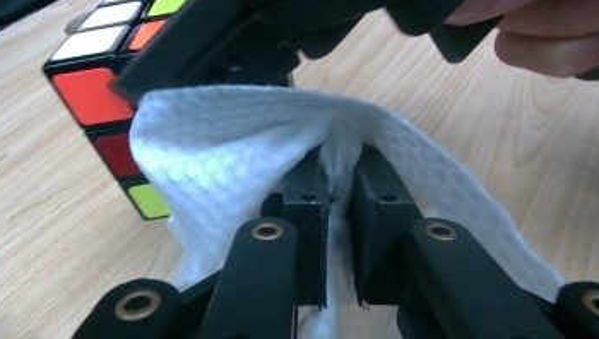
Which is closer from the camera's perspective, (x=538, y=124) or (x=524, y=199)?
(x=524, y=199)

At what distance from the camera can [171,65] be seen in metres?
0.07

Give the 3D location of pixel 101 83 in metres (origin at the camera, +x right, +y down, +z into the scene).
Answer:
(-0.046, -0.020, 0.085)

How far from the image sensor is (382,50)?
10.50 inches

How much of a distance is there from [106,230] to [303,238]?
0.523ft

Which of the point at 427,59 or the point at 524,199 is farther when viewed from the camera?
the point at 427,59

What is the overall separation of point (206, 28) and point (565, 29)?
0.09 metres

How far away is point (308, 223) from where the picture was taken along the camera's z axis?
0.252ft

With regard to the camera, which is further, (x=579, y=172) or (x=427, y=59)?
(x=427, y=59)

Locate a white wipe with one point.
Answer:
(218, 149)

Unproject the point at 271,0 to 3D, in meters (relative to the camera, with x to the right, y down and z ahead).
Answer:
(-0.005, -0.029, 0.064)

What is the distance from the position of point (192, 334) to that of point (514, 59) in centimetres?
12.0

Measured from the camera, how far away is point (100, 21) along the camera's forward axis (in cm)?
9.6

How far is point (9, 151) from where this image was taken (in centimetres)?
24.7

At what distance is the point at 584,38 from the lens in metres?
0.10

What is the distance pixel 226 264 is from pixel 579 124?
22.1 cm

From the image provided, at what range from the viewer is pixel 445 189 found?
0.311ft

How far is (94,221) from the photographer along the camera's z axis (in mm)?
201
